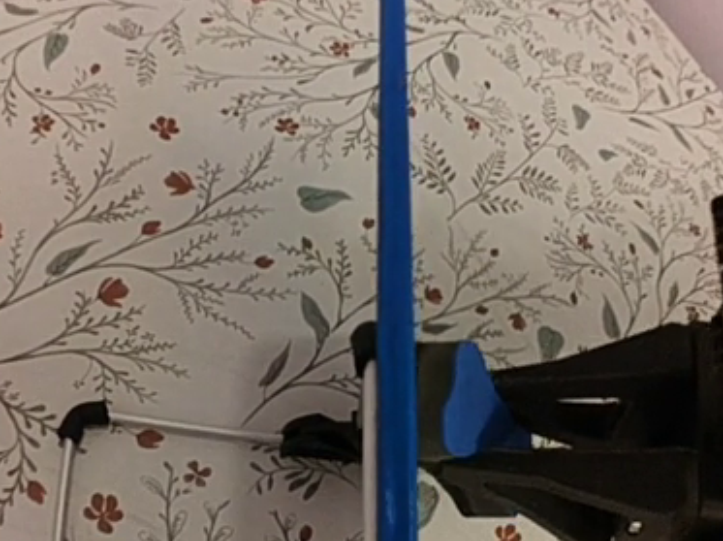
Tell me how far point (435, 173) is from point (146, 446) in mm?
245

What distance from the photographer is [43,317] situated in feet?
0.939

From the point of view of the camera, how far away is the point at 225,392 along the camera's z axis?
302 millimetres

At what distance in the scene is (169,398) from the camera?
0.290 meters

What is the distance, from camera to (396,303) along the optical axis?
100 millimetres

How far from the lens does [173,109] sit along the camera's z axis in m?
0.371

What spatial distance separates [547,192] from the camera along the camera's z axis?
0.449 m

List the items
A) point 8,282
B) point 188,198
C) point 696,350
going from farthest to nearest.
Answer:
point 188,198, point 8,282, point 696,350

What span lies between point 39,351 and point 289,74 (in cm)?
23.6

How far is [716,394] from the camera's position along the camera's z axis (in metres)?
0.178

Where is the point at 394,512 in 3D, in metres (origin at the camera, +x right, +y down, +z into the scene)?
(0.004, 0.032, 0.084)

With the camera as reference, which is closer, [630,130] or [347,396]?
[347,396]

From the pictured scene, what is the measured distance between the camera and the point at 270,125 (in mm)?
390

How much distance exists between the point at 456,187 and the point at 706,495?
0.287 meters

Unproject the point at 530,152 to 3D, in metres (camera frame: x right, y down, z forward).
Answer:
(0.121, -0.087, 0.464)

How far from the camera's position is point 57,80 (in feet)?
1.158

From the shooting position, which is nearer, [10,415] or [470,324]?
[10,415]

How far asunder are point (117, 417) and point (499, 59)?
398 millimetres

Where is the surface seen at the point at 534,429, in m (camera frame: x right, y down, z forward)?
(0.062, 0.056, 0.226)

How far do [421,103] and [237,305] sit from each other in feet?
0.680

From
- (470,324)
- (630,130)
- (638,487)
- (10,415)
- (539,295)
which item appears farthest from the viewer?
(630,130)

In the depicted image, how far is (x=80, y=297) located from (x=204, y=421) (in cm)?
8.5

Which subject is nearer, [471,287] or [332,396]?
[332,396]
